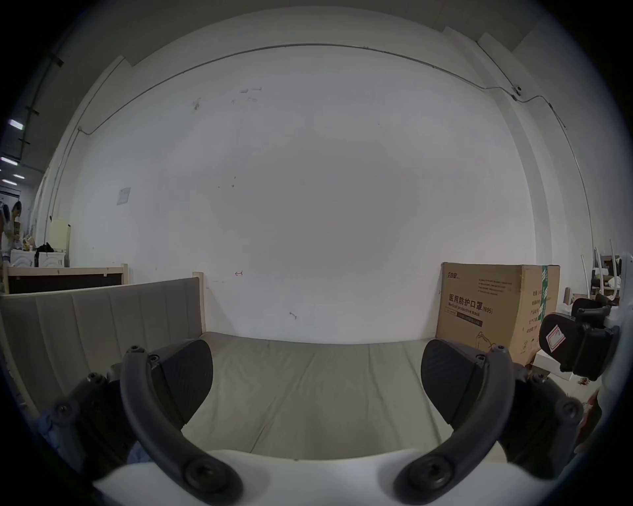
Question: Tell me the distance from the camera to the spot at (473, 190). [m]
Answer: 1.025 m.

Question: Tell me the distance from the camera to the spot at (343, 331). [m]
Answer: 1.018 m.

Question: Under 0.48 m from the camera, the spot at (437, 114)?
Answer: No.

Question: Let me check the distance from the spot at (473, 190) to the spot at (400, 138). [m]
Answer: 0.672 m.

